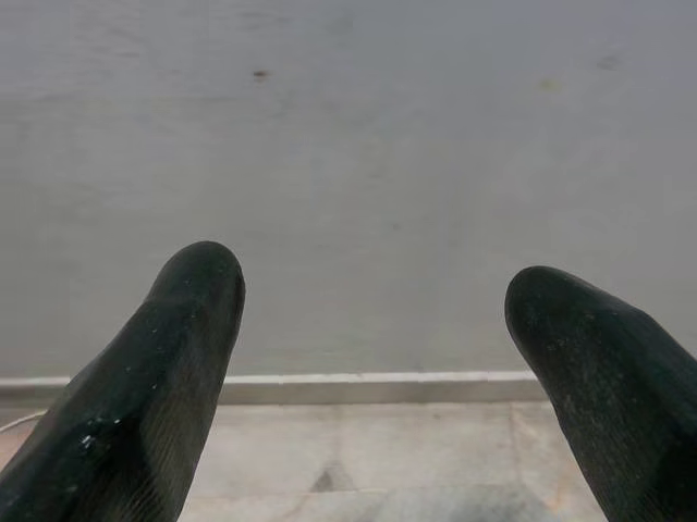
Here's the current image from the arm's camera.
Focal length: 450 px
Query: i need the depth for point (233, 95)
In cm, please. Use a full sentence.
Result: Point (233, 95) is at a depth of 50.1 cm.
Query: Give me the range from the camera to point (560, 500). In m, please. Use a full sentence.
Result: Along the camera's viewing axis, point (560, 500) is 0.797 m out.
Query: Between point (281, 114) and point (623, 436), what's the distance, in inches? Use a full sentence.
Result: Point (281, 114) and point (623, 436) are 20.1 in apart.
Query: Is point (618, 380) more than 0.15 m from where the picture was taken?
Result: no
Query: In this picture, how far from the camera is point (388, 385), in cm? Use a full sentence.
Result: Relative to the camera, point (388, 385) sits at a depth of 87.0 cm.
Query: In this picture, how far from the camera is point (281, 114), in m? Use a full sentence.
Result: The estimated depth of point (281, 114) from the camera is 0.519 m.
